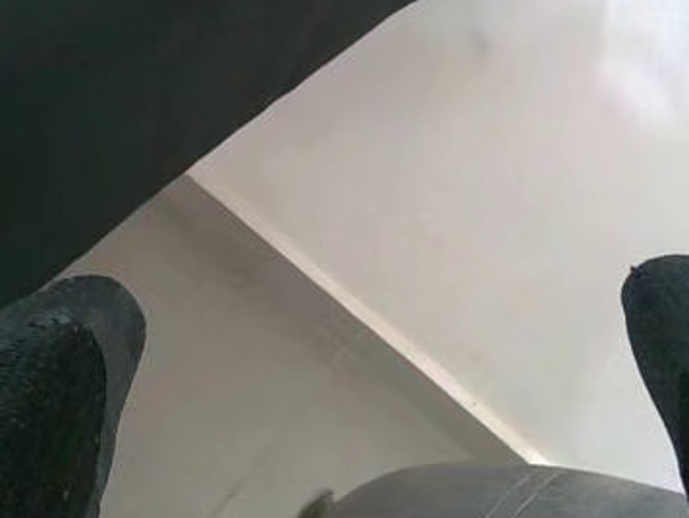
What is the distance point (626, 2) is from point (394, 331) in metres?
0.520

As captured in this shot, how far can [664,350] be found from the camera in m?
0.094

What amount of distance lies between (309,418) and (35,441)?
882 millimetres

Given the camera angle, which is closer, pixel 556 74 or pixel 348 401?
pixel 556 74

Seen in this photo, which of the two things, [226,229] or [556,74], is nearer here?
[556,74]

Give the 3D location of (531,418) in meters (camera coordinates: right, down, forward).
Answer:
(0.220, 0.187, 0.945)

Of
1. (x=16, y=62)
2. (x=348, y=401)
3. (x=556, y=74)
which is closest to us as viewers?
(x=16, y=62)

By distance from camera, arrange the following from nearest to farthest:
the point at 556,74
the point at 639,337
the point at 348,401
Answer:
1. the point at 639,337
2. the point at 556,74
3. the point at 348,401

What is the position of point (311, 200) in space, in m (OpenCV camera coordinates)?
(-0.039, -0.069, 0.921)

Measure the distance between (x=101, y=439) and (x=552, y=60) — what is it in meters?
0.605

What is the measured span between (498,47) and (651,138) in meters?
0.143

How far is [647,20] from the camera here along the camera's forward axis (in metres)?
0.568

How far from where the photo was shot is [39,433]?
2.82 inches

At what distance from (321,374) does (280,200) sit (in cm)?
21.6

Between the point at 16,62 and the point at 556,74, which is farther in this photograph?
the point at 556,74

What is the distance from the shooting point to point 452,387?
0.976 metres

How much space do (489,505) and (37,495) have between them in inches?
13.45

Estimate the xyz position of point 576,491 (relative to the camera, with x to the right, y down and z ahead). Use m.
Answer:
(0.104, 0.105, 0.363)

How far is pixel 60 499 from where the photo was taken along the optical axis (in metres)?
0.076

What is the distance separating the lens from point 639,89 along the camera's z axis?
605 mm

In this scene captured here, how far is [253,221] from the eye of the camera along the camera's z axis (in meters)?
1.001

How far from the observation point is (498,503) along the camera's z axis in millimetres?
381

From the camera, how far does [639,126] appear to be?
0.626 meters
